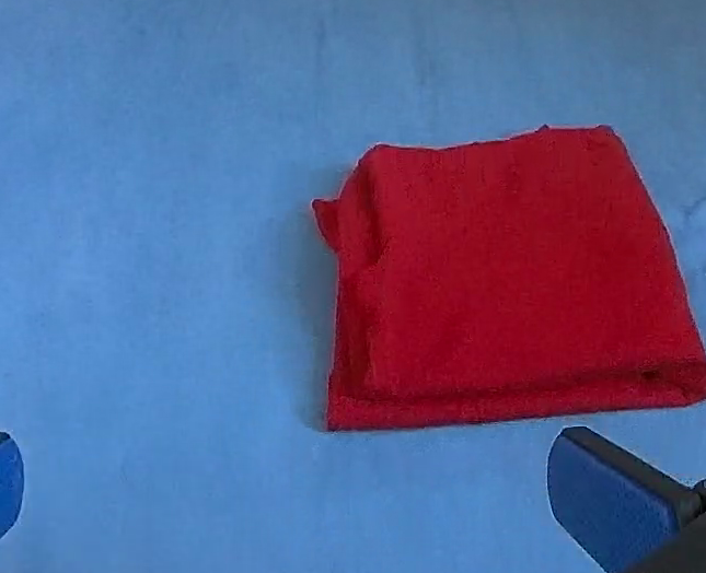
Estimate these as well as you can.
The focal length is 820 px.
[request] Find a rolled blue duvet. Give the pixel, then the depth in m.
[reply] I can't see the rolled blue duvet here.
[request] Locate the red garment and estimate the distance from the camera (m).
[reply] column 500, row 275, 0.509 meters
